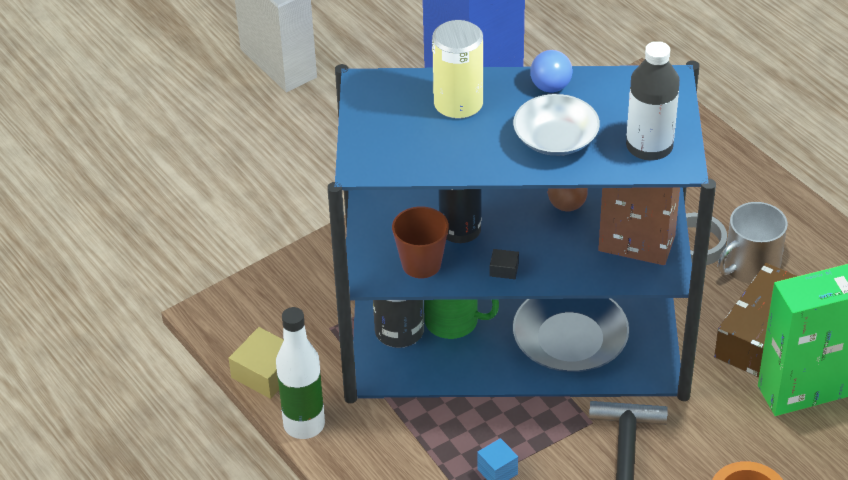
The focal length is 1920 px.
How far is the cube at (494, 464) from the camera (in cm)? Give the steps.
Real span ≈ 5.3 cm
Endpoints: (481, 472), (514, 453)
Apparent span = √((514 − 481)² + (472 − 453)²) = 38 px
Distance = focal length × real span / apparent span = 1920 × 5.3 / 38 = 267.8 cm
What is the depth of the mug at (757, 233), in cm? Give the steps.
Real span ≈ 12.5 cm
Endpoints: (744, 282), (766, 203)
Apparent span = √((766 − 744)² + (282 − 203)²) = 82 px
Distance = focal length × real span / apparent span = 1920 × 12.5 / 82 = 292.7 cm
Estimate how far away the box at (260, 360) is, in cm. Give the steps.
Real span ≈ 8.5 cm
Endpoints: (247, 386), (274, 335)
Apparent span = √((274 − 247)² + (386 − 335)²) = 58 px
Distance = focal length × real span / apparent span = 1920 × 8.5 / 58 = 281.4 cm
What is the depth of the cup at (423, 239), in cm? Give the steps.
Real span ≈ 9.5 cm
Endpoints: (415, 207), (433, 274)
Apparent span = √((433 − 415)² + (274 − 207)²) = 69 px
Distance = focal length × real span / apparent span = 1920 × 9.5 / 69 = 264.3 cm
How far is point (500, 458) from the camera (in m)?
2.658
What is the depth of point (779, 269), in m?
2.863
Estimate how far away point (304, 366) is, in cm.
263.9
